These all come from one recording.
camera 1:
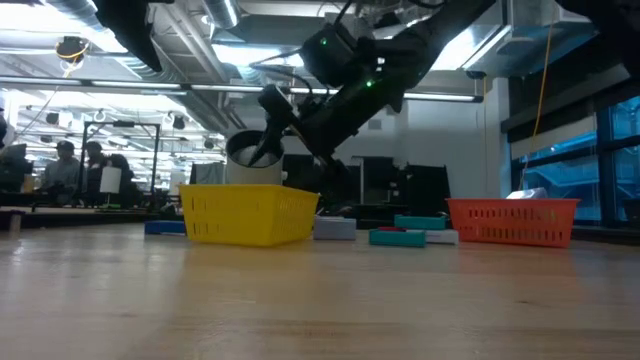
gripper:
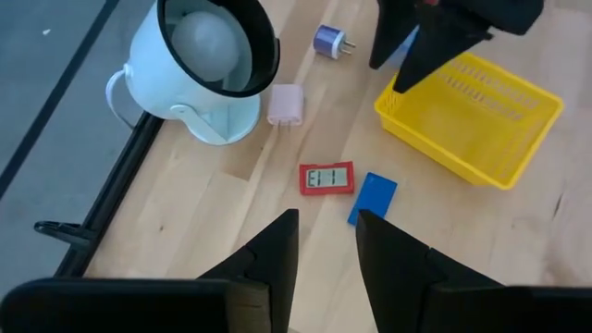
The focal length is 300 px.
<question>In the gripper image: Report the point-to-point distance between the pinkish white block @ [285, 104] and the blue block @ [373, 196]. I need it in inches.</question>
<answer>About 5.9 in</answer>
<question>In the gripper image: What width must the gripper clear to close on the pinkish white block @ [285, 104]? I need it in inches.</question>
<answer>About 1.6 in</answer>
